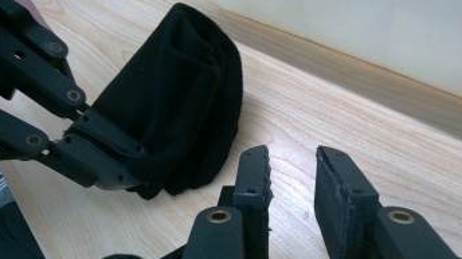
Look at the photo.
the black cloth at (171, 98) physical width: 8.1 cm.
